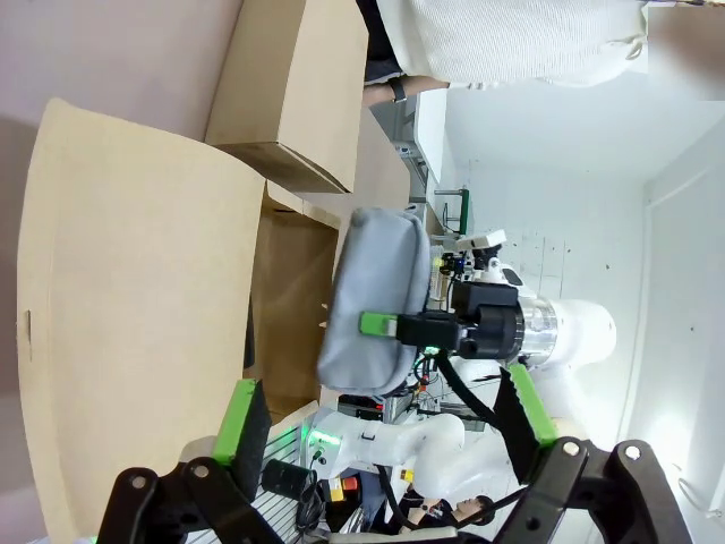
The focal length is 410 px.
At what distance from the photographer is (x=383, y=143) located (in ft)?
3.022

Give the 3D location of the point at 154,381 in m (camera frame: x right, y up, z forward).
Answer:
(-0.130, -0.064, 0.229)

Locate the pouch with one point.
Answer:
(374, 285)

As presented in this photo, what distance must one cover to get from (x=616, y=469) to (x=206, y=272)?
0.867 ft

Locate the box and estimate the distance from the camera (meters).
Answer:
(289, 329), 0.525 meters

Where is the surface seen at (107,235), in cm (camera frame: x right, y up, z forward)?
(-13.8, 2.3, 19.1)

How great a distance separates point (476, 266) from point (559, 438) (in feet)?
1.301

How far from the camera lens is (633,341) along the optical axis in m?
2.883

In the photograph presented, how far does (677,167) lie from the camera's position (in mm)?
2415

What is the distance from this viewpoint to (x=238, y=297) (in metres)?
0.314

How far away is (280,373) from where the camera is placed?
0.523m

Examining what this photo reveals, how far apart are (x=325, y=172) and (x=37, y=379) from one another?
1.152ft

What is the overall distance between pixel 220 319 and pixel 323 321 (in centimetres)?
22.5

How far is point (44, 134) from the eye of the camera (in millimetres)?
145

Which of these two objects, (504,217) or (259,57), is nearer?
(259,57)

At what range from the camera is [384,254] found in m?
0.420

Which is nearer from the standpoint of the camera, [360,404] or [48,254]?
[48,254]

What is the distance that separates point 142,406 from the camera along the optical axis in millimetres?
218

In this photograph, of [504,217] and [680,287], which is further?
[504,217]
